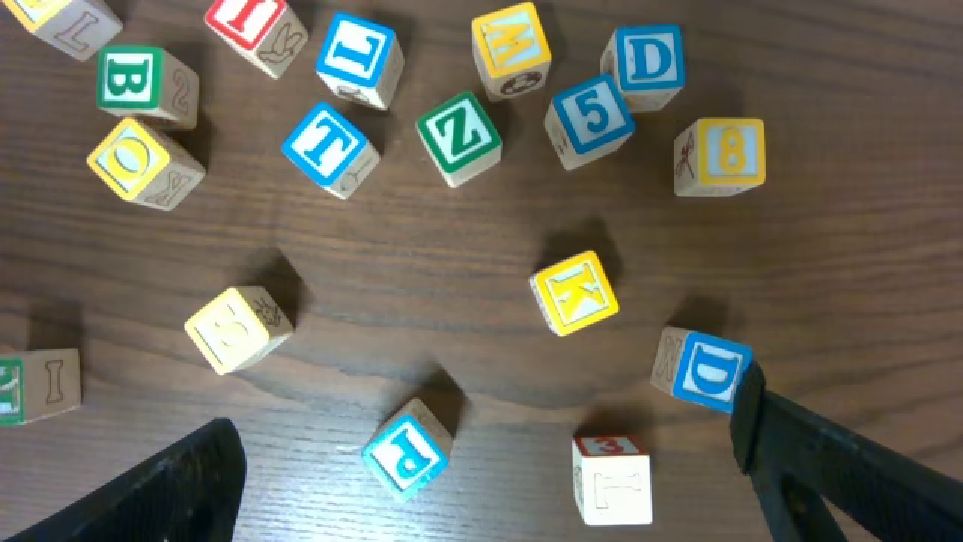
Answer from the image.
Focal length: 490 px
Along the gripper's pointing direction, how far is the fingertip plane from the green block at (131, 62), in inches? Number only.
6.8
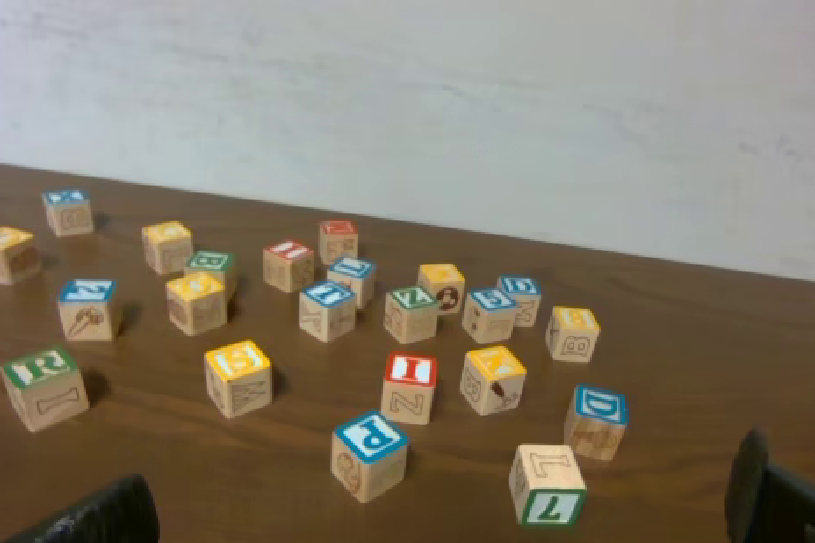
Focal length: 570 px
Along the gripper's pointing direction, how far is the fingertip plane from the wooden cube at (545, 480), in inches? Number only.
6.1
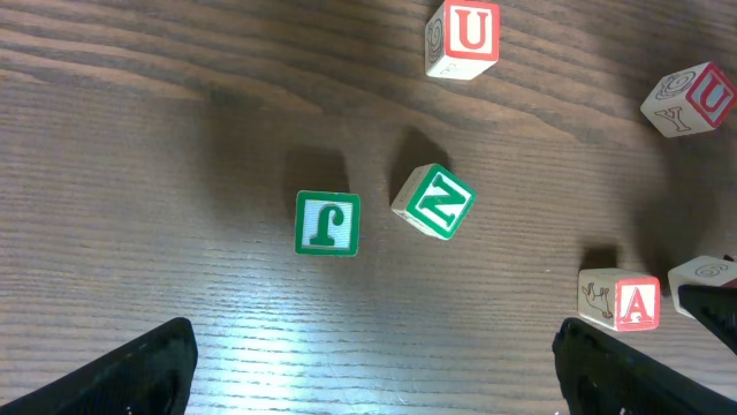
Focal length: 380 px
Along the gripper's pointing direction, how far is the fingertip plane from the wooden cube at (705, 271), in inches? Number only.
4.5
